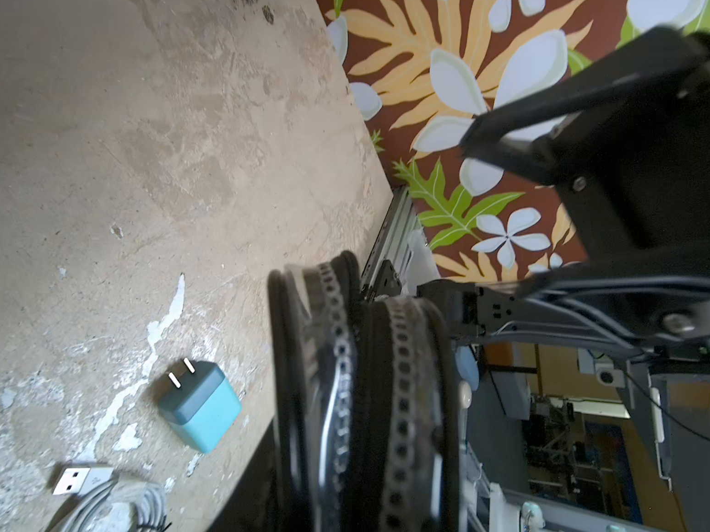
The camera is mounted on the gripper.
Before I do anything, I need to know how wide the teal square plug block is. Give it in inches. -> 2.3 in
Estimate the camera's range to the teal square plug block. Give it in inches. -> 8.5 in
